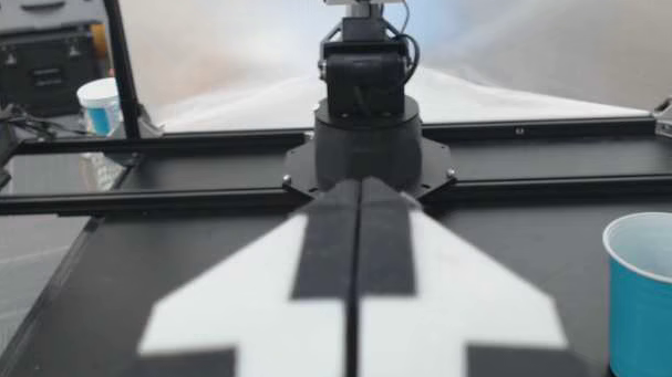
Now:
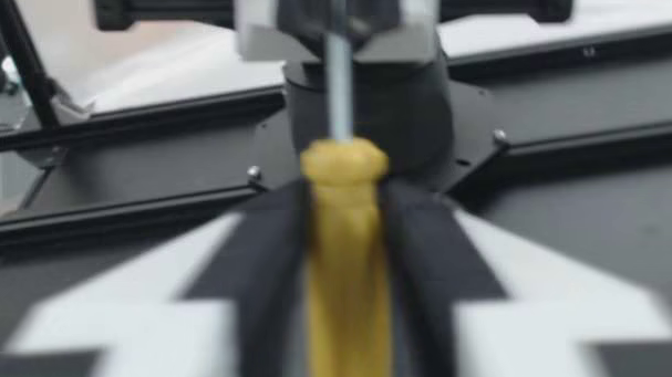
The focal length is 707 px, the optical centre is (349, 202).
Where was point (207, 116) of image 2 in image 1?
[246, 144]
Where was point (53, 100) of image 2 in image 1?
[139, 119]
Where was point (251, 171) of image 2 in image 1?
[285, 178]
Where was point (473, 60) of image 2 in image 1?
[439, 127]
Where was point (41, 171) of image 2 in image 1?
[124, 168]
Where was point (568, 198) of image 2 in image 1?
[491, 215]
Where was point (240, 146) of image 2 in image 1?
[271, 165]
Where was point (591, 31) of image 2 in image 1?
[521, 116]
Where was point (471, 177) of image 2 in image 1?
[429, 195]
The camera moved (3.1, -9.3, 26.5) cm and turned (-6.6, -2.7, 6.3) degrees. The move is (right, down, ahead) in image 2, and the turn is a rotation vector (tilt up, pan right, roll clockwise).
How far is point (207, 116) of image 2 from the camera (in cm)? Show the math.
Match in image 1: (246, 144)
Lens distortion: small
Corrected for the turn = (246, 144) rotated by (6.6, 2.7, -6.3) degrees = (268, 72)
Disparity in x = 268 - 207 = 61 px
Pixels from centre = 268 - 349 = -81 px
Depth = (focal length * move right - pixels from centre * move ahead) / disparity = (707 * 3.1 - (-81) * 26.5) / 61 = (2191.7 - (-2146.5)) / 61 = 4338.2 / 61 = 71.1 cm
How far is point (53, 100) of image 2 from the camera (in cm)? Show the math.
Match in image 1: (139, 119)
Lens distortion: small
Corrected for the turn = (139, 119) rotated by (6.6, 2.7, -6.3) degrees = (159, 59)
Disparity in x = 159 - 53 = 106 px
Pixels from centre = 159 - 349 = -190 px
Depth = (focal length * move right - pixels from centre * move ahead) / disparity = (707 * 3.1 - (-190) * 26.5) / 106 = (2191.7 - (-5035)) / 106 = 7226.7 / 106 = 68.2 cm
